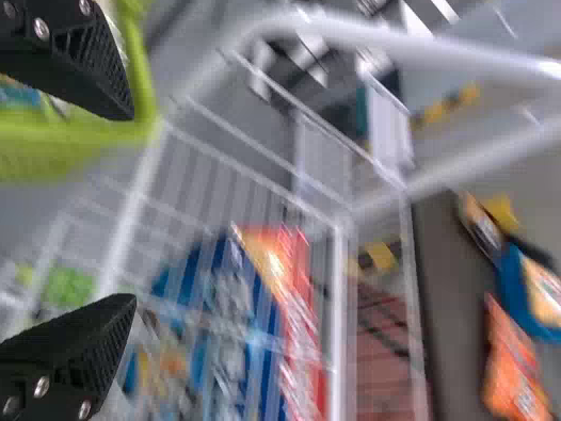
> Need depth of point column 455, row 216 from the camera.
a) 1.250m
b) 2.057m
a)
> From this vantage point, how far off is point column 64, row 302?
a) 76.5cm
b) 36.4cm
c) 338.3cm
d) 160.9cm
a)
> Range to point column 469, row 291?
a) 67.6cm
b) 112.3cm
b)
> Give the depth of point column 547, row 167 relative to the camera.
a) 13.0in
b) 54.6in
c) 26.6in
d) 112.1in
b)
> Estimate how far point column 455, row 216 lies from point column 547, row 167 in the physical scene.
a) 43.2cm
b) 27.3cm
a)
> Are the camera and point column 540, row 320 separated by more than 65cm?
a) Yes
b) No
a)
